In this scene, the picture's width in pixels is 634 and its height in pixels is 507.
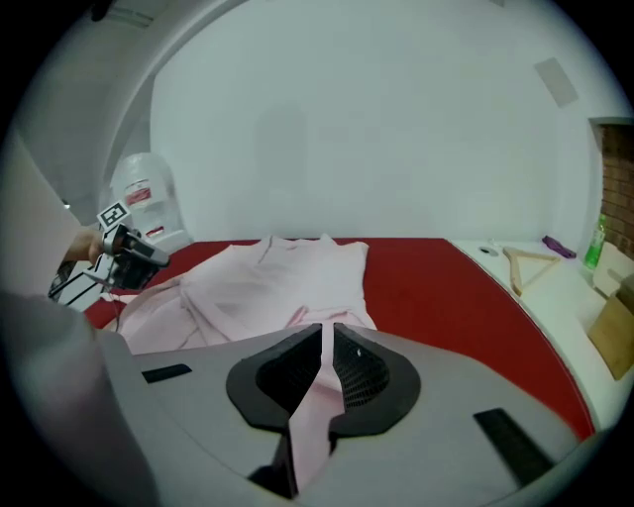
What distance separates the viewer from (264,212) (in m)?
0.542

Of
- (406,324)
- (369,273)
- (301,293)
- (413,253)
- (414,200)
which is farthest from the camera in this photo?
(414,200)

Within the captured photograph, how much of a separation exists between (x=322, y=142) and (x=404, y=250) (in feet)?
1.330

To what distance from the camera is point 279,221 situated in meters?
0.543

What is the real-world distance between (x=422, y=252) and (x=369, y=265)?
0.167 meters

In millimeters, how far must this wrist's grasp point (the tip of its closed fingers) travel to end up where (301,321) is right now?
93

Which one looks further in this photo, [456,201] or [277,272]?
[456,201]

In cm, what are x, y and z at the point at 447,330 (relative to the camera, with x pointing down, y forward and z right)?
(10.5, 15.0, 16.3)

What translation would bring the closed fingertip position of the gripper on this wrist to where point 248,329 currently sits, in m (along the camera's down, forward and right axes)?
(0.053, 0.070, -0.096)

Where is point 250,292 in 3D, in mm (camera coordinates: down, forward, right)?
(76, 252, -136)

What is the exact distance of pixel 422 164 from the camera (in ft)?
1.207

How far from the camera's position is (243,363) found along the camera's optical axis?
0.049 metres

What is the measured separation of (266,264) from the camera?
357 mm

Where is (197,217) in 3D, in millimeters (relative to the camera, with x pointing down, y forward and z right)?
(-177, 633, -661)

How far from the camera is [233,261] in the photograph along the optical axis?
15.08 inches

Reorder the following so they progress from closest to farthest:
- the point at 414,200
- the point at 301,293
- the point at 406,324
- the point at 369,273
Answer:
the point at 406,324 < the point at 301,293 < the point at 369,273 < the point at 414,200

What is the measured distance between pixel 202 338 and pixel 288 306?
0.445 feet

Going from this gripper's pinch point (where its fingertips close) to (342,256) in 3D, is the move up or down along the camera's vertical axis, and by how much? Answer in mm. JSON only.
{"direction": "up", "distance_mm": 40}

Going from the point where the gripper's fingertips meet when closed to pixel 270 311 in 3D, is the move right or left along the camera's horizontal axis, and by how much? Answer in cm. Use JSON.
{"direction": "left", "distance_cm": 7.2}

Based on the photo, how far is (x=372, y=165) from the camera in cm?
40.4

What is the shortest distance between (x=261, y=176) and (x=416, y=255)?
0.562 metres

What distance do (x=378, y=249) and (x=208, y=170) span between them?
2.496ft

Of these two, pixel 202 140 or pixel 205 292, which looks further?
pixel 202 140

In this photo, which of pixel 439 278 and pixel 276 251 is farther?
pixel 276 251

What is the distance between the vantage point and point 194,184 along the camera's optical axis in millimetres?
561

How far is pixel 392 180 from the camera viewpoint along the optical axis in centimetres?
40.9

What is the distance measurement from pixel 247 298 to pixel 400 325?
9.58 inches
